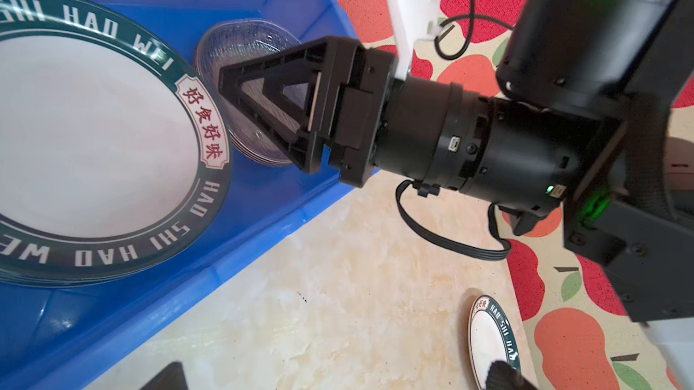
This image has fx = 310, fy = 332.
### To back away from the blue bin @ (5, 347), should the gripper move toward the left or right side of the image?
Right

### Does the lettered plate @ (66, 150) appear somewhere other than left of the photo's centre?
No

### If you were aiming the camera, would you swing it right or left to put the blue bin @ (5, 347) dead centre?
Left

